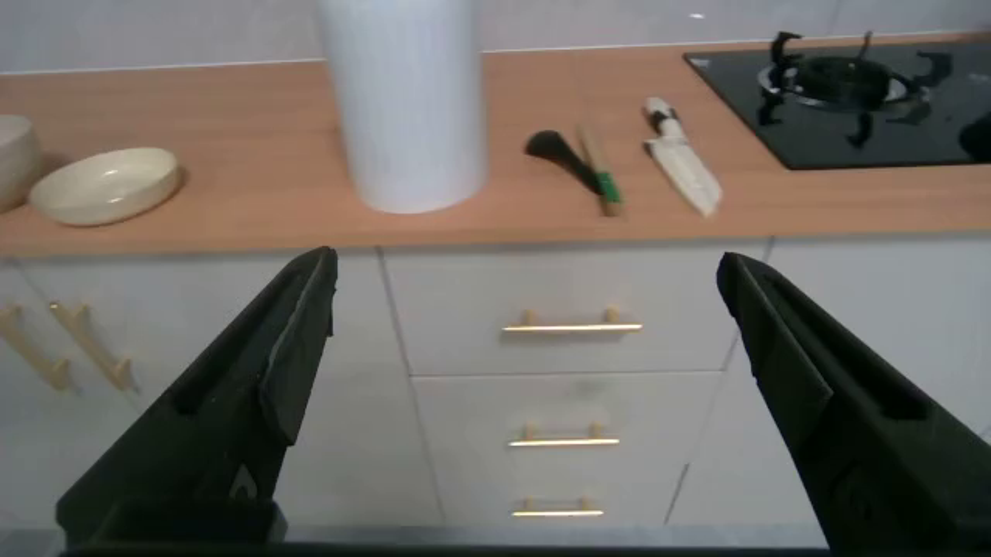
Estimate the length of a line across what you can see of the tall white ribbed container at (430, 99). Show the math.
Physical size ≈ 12.6 cm
Endpoints: (339, 109), (482, 94)
Apparent size = √((482 - 339)² + (109 - 94)²) = 144 px
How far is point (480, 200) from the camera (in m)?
0.49
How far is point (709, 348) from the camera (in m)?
0.58
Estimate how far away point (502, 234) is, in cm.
46.2
